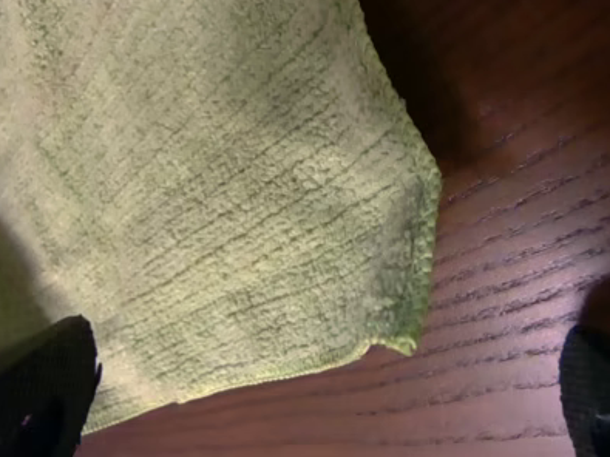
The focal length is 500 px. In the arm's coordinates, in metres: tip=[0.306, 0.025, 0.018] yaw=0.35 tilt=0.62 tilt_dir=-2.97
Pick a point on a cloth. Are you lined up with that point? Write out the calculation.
Cloth: pixel (176, 173)
Going straight down, the gripper lands at: (379, 309)
Offset right in the picture ≈ -0.070 m
Offset up in the picture ≈ 0.017 m
Picture right, in the arm's axes = (cos(yaw), sin(yaw)) = (cos(0.35), sin(0.35)) = (0.939, 0.343)
Picture up, in the arm's axes = (-sin(yaw), cos(yaw)) = (-0.343, 0.939)
Move = offset right · picture right + offset up · picture up = -0.070 · (0.939, 0.343) + 0.017 · (-0.343, 0.939) = (-0.072, -0.008) m
Goal = tip + move = (0.306, 0.025) + (-0.072, -0.008) = (0.234, 0.017) m
Distance to move = √((-0.072)² + (-0.008)²) = 0.072 m
Lined up (within 0.02 m)? 0.072 ≥ 0.02, so no
